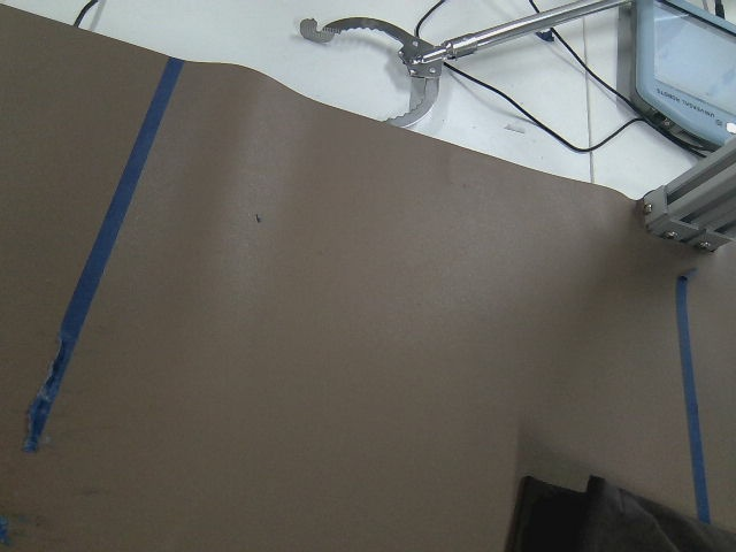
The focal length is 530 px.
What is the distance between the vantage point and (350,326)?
0.325m

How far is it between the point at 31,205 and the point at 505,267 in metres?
0.295

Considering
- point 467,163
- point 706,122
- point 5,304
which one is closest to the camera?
point 5,304

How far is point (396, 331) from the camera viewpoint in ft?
1.089

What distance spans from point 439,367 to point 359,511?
0.316 feet

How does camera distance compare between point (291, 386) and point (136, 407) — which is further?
point (291, 386)

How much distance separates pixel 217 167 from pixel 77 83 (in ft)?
0.331

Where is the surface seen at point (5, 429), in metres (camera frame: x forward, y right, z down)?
(0.255, -0.174, 0.072)

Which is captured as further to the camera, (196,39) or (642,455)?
(196,39)

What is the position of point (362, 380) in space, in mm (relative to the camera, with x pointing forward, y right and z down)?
(314, -3, 59)

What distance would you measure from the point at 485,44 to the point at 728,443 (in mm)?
432

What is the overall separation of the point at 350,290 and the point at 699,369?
26.5 cm

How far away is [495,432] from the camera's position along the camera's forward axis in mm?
326

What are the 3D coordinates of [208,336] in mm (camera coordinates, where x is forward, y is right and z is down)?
(298, -89, 32)

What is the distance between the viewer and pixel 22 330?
27.3cm

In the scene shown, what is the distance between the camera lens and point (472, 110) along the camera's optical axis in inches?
22.26

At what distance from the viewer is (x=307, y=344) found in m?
0.313

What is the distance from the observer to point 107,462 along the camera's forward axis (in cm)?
26.2

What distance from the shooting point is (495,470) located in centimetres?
31.7

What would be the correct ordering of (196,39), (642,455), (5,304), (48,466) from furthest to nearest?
(196,39) > (642,455) > (5,304) > (48,466)

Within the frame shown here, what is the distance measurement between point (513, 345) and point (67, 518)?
266mm

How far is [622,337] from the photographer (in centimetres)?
37.9
